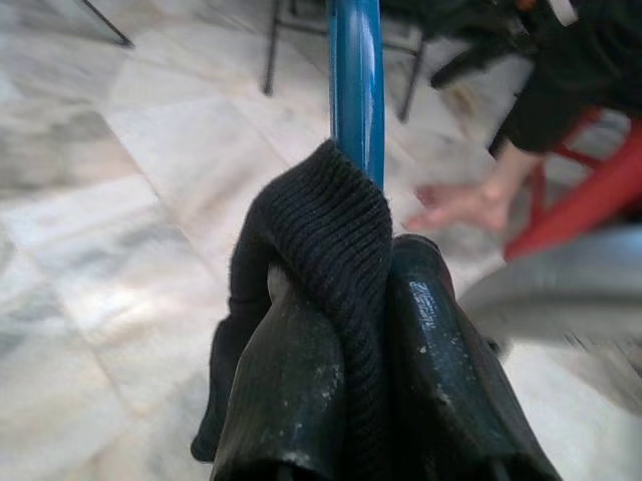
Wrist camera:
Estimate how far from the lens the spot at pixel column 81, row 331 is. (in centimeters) 78.6 cm.
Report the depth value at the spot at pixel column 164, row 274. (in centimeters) 86.4 cm.
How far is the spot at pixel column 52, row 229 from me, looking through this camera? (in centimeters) 88.2 cm.
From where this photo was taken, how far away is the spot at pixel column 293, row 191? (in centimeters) 7.4 cm.
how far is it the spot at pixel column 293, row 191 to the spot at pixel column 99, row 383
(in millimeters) 829 mm.
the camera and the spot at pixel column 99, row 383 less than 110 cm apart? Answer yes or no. Yes.
